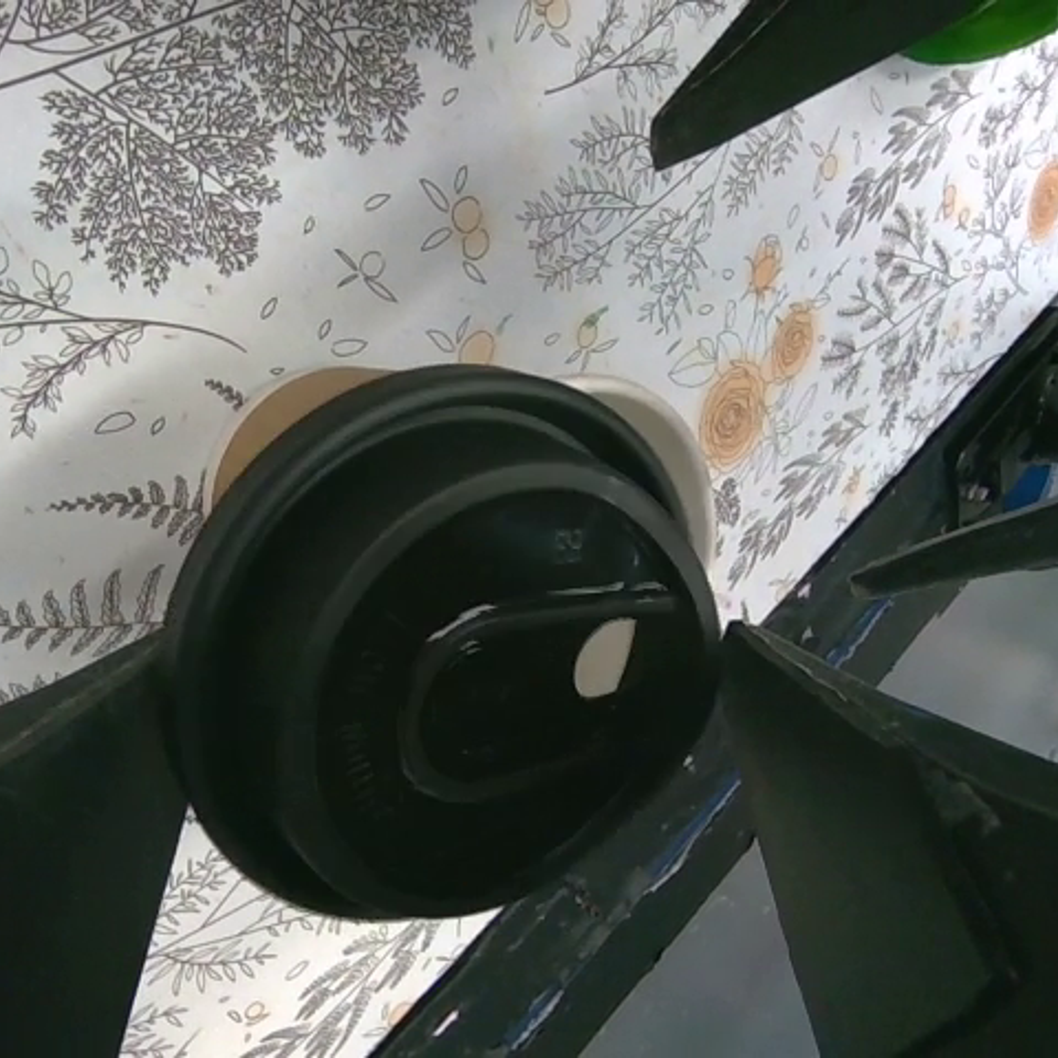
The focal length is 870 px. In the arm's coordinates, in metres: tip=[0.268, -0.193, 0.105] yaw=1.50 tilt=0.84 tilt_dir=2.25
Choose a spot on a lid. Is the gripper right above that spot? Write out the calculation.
Lid: pixel (450, 662)
Spot straight below the gripper: (468, 641)
Offset right in the picture ≈ -0.022 m
Offset up in the picture ≈ 0.013 m (as if seen from straight overhead; perspective puts the point's pixel below the landing spot)
Picture right, in the arm's axes = (cos(yaw), sin(yaw)) = (cos(1.50), sin(1.50)) = (0.071, 0.997)
Picture up, in the arm's axes = (-sin(yaw), cos(yaw)) = (-0.997, 0.071)
Move = offset right · picture right + offset up · picture up = -0.022 · (0.071, 0.997) + 0.013 · (-0.997, 0.071) = (-0.015, -0.021) m
New position = tip + move = (0.268, -0.193) + (-0.015, -0.021) = (0.253, -0.214) m
Length of the move = √((-0.015)² + (-0.021)²) = 0.026 m
Lined up (within 0.02 m)? 0.026 ≥ 0.02, so no
